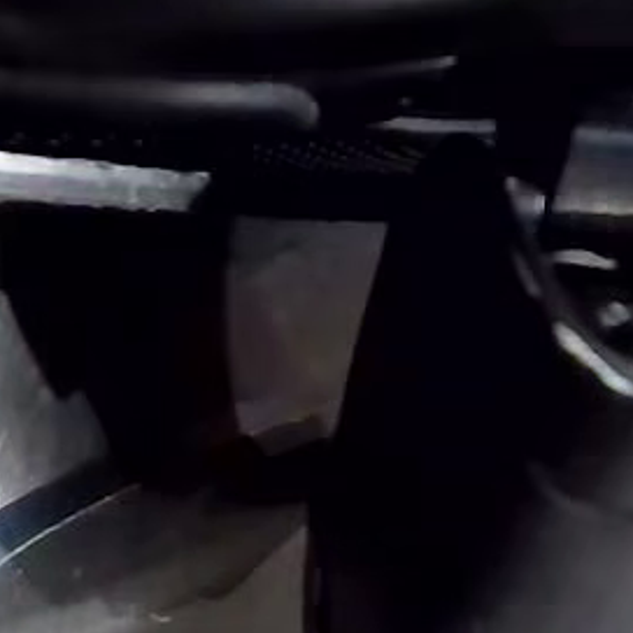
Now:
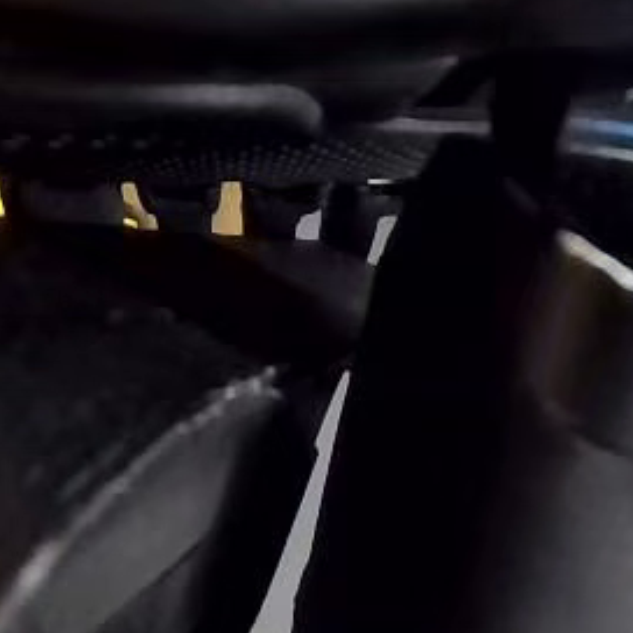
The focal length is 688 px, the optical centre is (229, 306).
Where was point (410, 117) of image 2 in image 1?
on the gripper
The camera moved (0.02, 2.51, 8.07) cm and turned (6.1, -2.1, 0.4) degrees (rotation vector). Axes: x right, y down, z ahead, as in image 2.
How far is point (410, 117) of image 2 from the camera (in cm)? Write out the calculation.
In image 1: it moves with the camera, so can't triangulate
Depth by eye ~ 6.3 cm
